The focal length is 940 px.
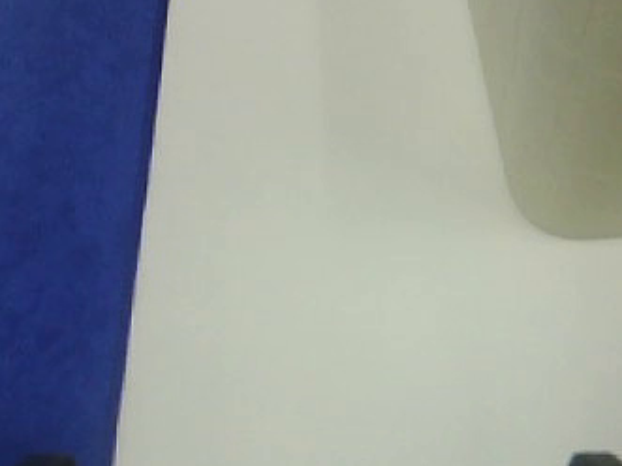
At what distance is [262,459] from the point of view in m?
0.404

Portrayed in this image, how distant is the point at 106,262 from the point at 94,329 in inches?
1.37

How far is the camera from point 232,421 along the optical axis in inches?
16.26

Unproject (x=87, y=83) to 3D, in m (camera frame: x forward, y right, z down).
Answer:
(0.499, -0.117, -0.078)

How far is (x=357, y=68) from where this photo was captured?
1.657 ft

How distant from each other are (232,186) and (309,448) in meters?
0.139

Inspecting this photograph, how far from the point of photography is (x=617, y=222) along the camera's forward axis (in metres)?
0.437

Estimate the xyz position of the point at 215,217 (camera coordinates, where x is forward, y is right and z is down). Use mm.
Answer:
(463, -47, -8)

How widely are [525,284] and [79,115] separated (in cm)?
24.1

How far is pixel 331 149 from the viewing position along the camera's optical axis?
48.1cm

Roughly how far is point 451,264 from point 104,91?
0.202m

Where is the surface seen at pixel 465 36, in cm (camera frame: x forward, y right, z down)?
(51.3, 8.3, -10.6)

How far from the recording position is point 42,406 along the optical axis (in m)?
0.419

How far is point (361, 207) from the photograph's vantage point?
46.5 centimetres

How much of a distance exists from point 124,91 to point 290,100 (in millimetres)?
86

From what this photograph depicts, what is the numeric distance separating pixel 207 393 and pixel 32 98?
0.188 meters

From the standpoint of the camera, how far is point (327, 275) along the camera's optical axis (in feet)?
1.466

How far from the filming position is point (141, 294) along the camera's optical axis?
444 millimetres
